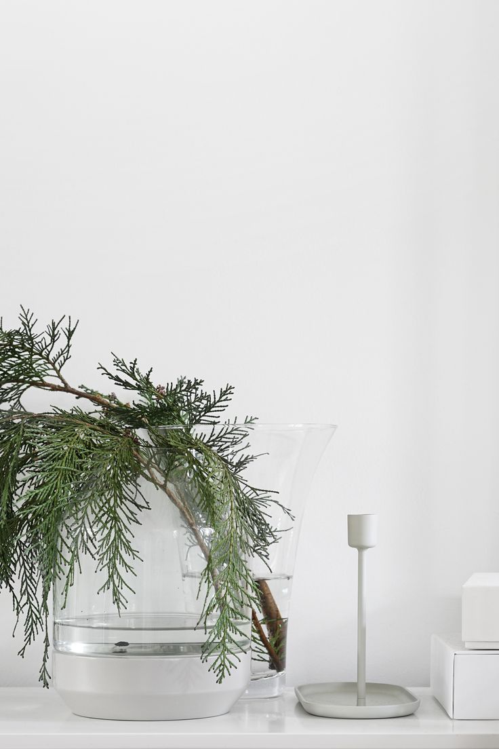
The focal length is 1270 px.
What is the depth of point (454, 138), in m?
1.477
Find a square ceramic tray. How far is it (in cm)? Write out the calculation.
Pixel: (347, 699)
Opposite edges: (297, 698), (419, 703)
Span in the image = √((419 − 297)² + (703 − 698)²) = 122 px
Real span ≈ 12.2 cm
Distance = focal length × real span ÷ span in the image = 1270 × 12.2 ÷ 122 = 127.0 cm
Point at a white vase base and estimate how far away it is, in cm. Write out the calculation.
Pixel: (146, 686)
Opposite edges: (54, 683), (244, 689)
Span in the image = √((244 − 54)² + (689 − 683)²) = 190 px
Real span ≈ 17.7 cm
Distance = focal length × real span ÷ span in the image = 1270 × 17.7 ÷ 190 = 118.3 cm
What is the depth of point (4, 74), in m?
1.488
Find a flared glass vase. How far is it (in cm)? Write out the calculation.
Pixel: (275, 577)
Opposite edges: (264, 696), (291, 424)
Span in the image = √((291 − 264)² + (696 − 424)²) = 273 px
Real span ≈ 27.8 cm
Distance = focal length × real span ÷ span in the image = 1270 × 27.8 ÷ 273 = 129.3 cm
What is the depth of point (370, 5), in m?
1.497
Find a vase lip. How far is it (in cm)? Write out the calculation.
Pixel: (257, 426)
Opposite edges: (158, 426), (336, 426)
Span in the image = 336 − 158 = 178 px
Real span ≈ 17.9 cm
Distance = focal length × real span ÷ span in the image = 1270 × 17.9 ÷ 178 = 127.7 cm
